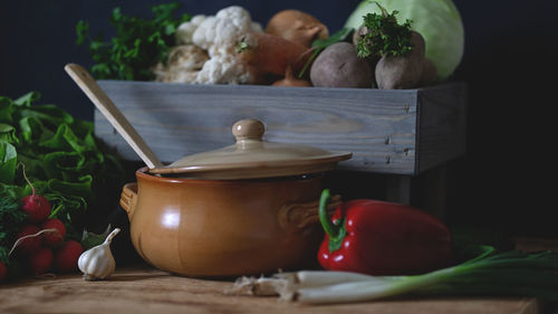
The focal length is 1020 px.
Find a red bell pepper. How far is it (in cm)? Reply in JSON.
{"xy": [382, 238], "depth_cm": 108.7}
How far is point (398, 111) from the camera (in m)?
1.19
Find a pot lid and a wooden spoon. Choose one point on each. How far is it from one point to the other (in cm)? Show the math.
Pot lid: at (255, 159), depth: about 107.8 cm
Wooden spoon: at (113, 114), depth: about 125.8 cm
Offset across the image: about 18.8 cm
Depth offset = 125.8 - 107.8 = 18.0 cm
Distance = sqrt(offset across the image^2 + depth offset^2) = sqrt(18.8^2 + 18.0^2) = 26.0 cm
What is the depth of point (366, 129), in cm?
121.3
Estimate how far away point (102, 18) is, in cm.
166.4
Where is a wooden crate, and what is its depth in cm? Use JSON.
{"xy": [296, 121], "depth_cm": 124.6}
